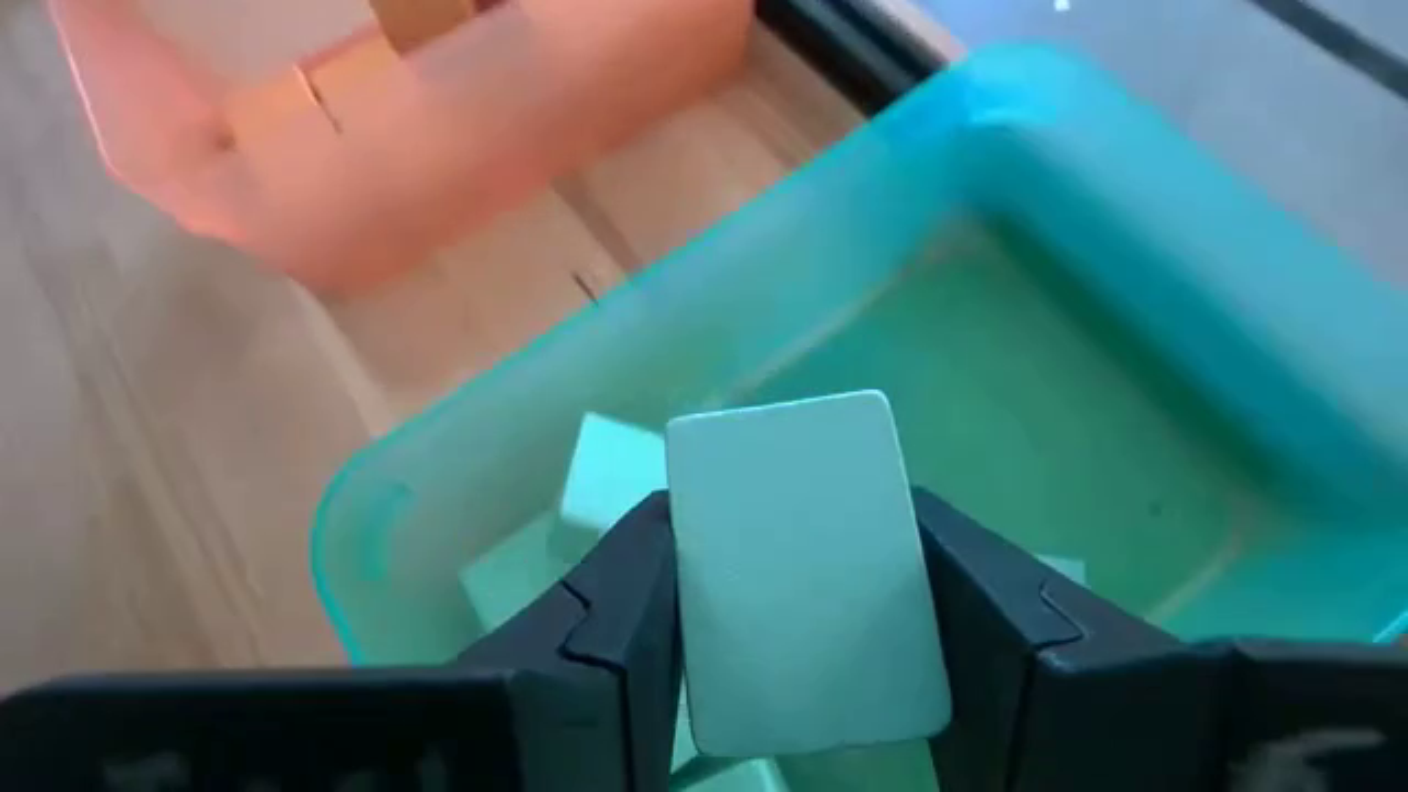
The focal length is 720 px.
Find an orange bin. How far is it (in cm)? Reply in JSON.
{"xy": [331, 128], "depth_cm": 17.0}
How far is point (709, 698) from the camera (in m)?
0.080
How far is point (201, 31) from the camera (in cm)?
26.6
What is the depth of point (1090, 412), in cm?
18.9
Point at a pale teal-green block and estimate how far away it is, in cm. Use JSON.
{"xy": [815, 656], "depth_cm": 8.0}
